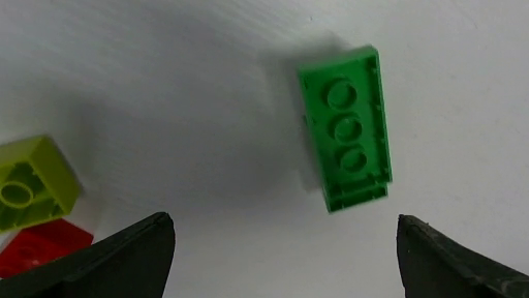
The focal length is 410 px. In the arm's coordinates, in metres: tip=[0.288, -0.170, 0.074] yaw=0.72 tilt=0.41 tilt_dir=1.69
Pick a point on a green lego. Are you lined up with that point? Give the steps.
Green lego: at (27, 186)
Where the gripper would land: (258, 146)
Offset right in the picture ≈ -0.099 m
Offset up in the picture ≈ 0.002 m
Picture right, in the arm's axes = (cos(yaw), sin(yaw)) = (cos(0.72), sin(0.72)) = (0.752, 0.659)
Picture up, in the arm's axes = (-sin(yaw), cos(yaw)) = (-0.659, 0.752)
Move = offset right × picture right + offset up × picture up = -0.099 × (0.752, 0.659) + 0.002 × (-0.659, 0.752) = (-0.076, -0.064) m
Goal = tip + move = (0.288, -0.170) + (-0.076, -0.064) = (0.212, -0.234) m
Length of the move = √((-0.076)² + (-0.064)²) = 0.099 m
Lined up (within 0.02 m)? 0.099 ≥ 0.02, so no
